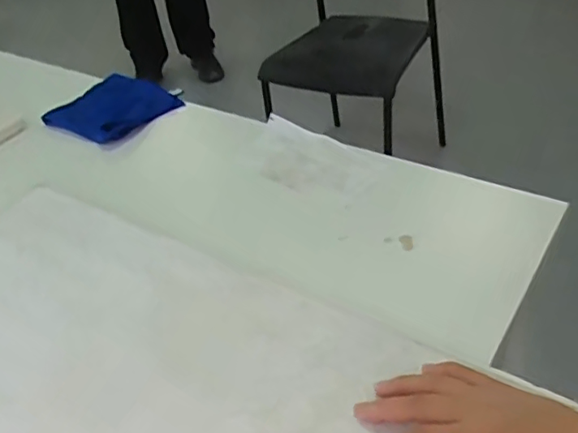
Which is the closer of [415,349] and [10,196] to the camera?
[415,349]

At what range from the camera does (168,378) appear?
0.436 meters

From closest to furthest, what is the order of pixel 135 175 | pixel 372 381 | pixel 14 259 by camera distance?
pixel 372 381 < pixel 14 259 < pixel 135 175

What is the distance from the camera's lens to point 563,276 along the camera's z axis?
194.3 cm

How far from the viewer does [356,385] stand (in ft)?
1.365

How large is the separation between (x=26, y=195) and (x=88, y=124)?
0.520 feet

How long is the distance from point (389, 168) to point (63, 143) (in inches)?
16.48

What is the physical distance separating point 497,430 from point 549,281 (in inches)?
70.73

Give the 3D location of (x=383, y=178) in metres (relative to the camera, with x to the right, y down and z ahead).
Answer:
(0.101, -0.040, 0.618)

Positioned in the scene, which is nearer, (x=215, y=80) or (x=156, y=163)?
(x=156, y=163)

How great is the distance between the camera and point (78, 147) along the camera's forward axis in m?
0.738

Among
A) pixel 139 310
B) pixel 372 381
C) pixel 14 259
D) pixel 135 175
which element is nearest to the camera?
pixel 372 381

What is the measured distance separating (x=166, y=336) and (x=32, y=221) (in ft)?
0.772

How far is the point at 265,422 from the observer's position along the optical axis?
40.1cm

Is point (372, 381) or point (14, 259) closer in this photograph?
point (372, 381)

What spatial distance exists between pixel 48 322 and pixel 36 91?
1.608 feet

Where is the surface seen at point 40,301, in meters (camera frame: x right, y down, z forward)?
(-0.221, 0.075, 0.513)

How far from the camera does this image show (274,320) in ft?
1.537

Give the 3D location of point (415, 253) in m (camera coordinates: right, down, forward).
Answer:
(0.119, 0.035, 0.543)

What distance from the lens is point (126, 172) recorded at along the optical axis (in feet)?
2.276

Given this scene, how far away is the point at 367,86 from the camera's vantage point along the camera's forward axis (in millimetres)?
1664

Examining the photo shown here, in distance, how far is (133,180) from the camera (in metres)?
0.685

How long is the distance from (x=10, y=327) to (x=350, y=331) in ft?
0.953
